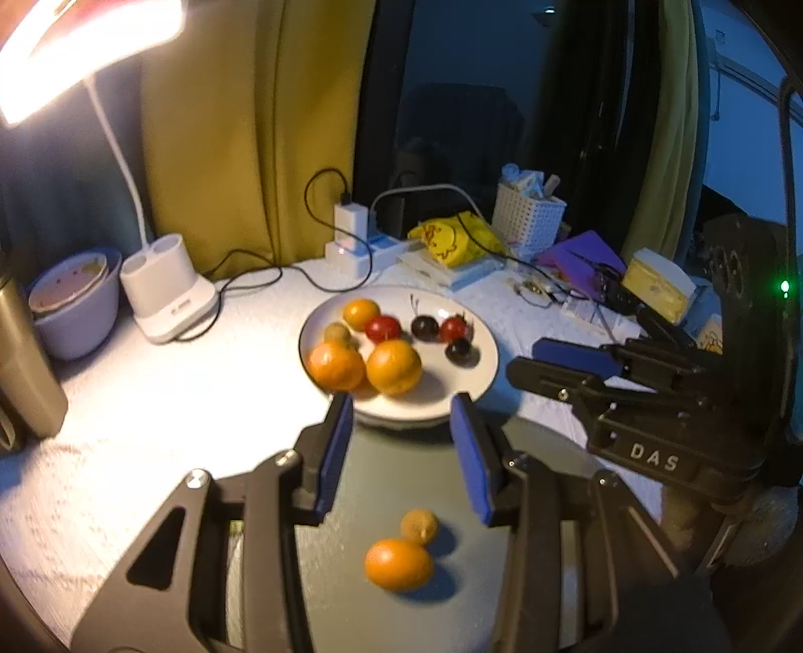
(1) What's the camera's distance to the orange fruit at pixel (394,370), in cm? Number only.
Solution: 22.5
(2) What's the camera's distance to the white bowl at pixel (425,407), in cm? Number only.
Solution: 24.2
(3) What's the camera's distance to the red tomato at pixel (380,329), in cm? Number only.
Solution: 28.1
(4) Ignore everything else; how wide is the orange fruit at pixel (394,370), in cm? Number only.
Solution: 4.2
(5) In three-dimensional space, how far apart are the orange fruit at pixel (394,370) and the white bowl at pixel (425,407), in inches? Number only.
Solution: 1.7
